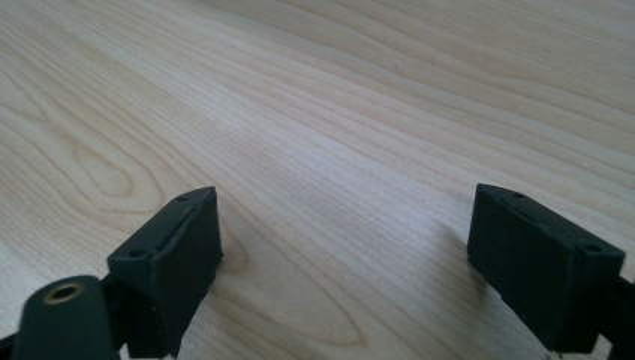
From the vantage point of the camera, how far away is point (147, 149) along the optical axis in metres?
0.121

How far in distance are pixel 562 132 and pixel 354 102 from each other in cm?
8.1

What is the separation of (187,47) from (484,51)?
0.136 m

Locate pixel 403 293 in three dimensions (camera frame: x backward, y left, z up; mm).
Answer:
(-96, -26, -34)

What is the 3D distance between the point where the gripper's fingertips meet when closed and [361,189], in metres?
0.007

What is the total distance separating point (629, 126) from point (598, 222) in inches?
1.95

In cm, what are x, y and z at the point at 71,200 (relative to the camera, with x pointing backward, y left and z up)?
(-11.1, 8.5, -0.7)

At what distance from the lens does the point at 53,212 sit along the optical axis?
0.109m

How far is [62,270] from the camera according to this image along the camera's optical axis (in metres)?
0.099

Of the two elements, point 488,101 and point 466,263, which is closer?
point 466,263

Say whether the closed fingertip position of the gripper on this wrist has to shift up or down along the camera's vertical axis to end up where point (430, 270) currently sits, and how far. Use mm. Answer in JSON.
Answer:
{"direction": "down", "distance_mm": 21}

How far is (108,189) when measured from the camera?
0.113 meters

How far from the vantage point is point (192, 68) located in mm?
143

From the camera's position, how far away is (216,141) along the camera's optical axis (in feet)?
0.405

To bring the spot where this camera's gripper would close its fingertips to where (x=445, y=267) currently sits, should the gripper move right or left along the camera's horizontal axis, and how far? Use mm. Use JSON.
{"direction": "right", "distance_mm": 31}

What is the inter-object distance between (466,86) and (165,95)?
4.98 inches

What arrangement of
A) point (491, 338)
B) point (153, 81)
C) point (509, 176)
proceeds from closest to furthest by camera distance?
point (491, 338) → point (509, 176) → point (153, 81)

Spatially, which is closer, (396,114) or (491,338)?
(491,338)

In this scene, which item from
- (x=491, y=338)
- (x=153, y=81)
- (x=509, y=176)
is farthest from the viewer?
(x=153, y=81)

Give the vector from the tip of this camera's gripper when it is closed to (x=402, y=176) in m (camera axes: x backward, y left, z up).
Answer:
(-0.004, -0.022, 0.008)

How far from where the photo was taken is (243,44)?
15.0cm

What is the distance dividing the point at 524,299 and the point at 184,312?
0.071 m

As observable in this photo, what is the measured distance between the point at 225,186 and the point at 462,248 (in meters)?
0.081

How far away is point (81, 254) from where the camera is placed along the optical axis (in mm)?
102

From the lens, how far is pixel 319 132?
0.125 m

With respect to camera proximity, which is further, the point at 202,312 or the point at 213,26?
the point at 213,26

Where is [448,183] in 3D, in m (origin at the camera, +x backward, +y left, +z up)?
(-0.114, -0.046, -0.001)
